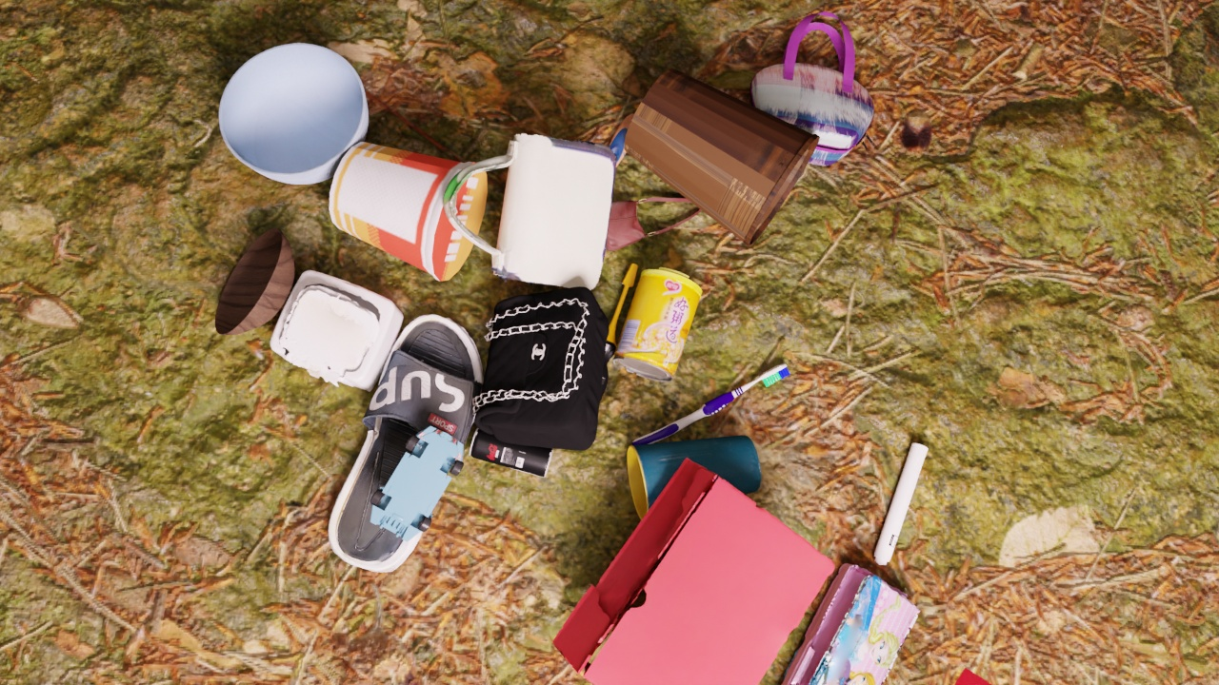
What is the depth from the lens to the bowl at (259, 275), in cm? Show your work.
Edge pixels: (279, 229), (220, 334)
True size across the line of sight ≈ 12.1 cm
Size in pixels = sqrt((279 - 220)^2 + (334 - 229)^2) = 120 px
Focal length ≈ 870 px
Depth = focal length * true size / size in pixels = 870 * 12.1 / 120 = 87.7 cm
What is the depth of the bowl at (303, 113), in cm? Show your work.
Edge pixels: (217, 115), (369, 116)
True size across the line of sight ≈ 15.8 cm
Size in pixels = sqrt((369 - 217)^2 + (116 - 115)^2) = 152 px
Depth = focal length * true size / size in pixels = 870 * 15.8 / 152 = 90.4 cm
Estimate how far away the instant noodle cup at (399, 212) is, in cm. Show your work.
Edge pixels: (335, 171), (478, 232)
True size across the line of sight ≈ 15.9 cm
Size in pixels = sqrt((478 - 335)^2 + (232 - 171)^2) = 155 px
Depth = focal length * true size / size in pixels = 870 * 15.9 / 155 = 89.2 cm
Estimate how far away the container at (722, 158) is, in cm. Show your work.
Edge pixels: (643, 98), (788, 195)
True size across the line of sight ≈ 18.4 cm
Size in pixels = sqrt((788 - 643)^2 + (195 - 98)^2) = 174 px
Depth = focal length * true size / size in pixels = 870 * 18.4 / 174 = 92.0 cm
